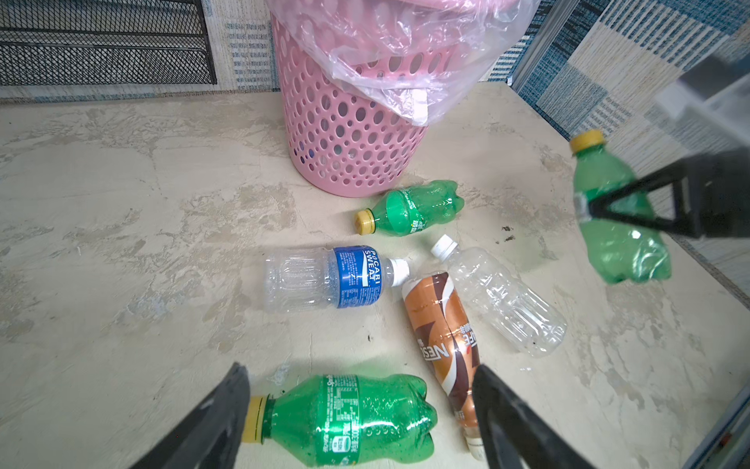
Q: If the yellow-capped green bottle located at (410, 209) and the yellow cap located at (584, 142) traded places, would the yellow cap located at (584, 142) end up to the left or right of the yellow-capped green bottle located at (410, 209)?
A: left
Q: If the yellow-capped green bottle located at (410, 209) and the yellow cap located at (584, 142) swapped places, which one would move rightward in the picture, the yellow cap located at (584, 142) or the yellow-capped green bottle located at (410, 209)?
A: the yellow-capped green bottle
